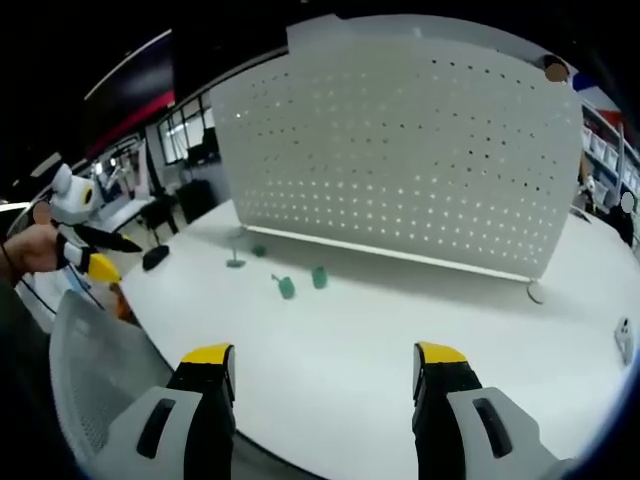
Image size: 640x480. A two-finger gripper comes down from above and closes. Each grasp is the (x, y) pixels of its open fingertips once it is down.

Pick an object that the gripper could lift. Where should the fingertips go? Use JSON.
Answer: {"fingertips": [[282, 274], [294, 303]]}

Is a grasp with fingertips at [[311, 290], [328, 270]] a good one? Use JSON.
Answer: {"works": false, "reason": "slips"}

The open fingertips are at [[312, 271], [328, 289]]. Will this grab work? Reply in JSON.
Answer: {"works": false, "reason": "slips"}

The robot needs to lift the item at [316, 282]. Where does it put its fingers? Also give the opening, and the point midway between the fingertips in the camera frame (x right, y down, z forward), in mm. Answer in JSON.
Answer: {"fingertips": [[306, 280], [332, 275]], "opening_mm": 44, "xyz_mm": [-7, 50, 352]}

